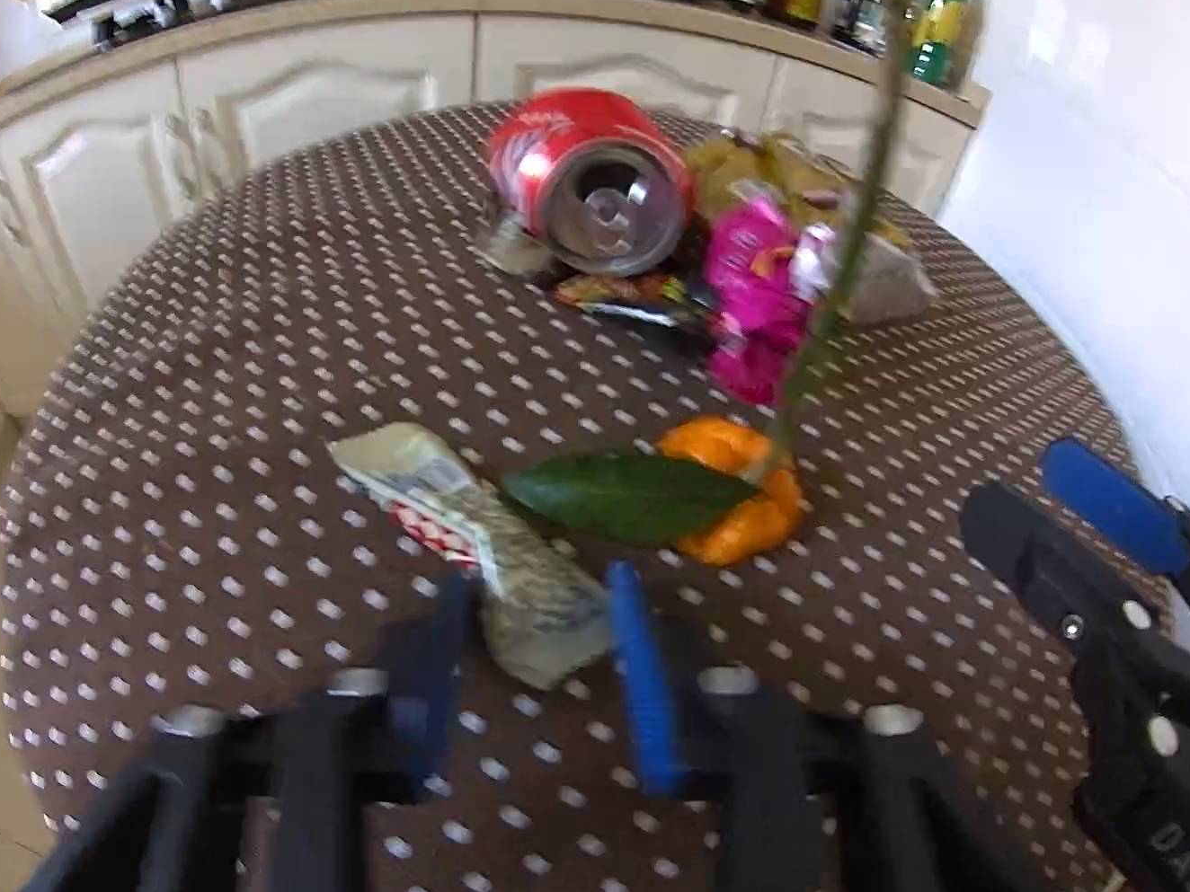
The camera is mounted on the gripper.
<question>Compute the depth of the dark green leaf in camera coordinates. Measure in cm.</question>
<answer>12.4 cm</answer>
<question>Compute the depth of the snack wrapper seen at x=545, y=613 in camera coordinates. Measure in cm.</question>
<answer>11.6 cm</answer>
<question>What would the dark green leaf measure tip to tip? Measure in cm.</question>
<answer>5.3 cm</answer>
